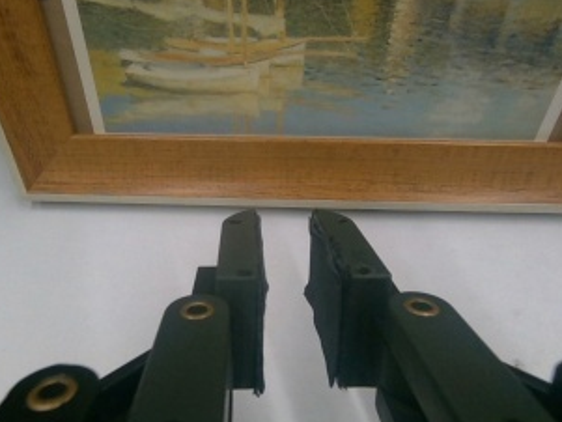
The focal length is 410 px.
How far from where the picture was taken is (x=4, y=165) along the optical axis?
186 millimetres

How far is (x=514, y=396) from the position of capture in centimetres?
5.2

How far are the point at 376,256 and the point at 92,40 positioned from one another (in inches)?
4.89

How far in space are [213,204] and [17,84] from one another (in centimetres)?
8.6

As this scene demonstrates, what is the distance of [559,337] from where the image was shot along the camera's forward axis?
0.485 feet

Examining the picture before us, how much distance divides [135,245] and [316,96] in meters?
0.092

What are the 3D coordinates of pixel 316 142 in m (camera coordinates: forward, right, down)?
(0.163, 0.014, -0.027)

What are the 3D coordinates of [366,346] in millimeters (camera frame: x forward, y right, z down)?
(78, 16, 26)

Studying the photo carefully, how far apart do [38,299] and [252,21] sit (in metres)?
0.127

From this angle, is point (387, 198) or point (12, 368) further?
point (387, 198)

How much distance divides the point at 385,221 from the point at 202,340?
12.7 centimetres

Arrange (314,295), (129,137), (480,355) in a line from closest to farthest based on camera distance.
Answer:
(480,355) < (314,295) < (129,137)

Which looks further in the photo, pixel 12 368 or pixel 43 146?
pixel 43 146

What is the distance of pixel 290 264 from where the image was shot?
0.159m

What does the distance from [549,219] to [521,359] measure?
67 millimetres

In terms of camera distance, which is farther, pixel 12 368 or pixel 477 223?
pixel 477 223

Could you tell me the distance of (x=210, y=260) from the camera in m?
0.157

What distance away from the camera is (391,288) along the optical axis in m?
0.076

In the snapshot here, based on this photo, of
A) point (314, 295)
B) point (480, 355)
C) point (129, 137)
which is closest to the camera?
point (480, 355)

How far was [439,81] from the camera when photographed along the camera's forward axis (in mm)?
154

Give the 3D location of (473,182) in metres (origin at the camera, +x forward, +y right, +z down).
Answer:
(0.173, 0.079, -0.012)

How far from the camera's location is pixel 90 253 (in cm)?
15.7

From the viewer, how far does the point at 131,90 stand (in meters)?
0.150
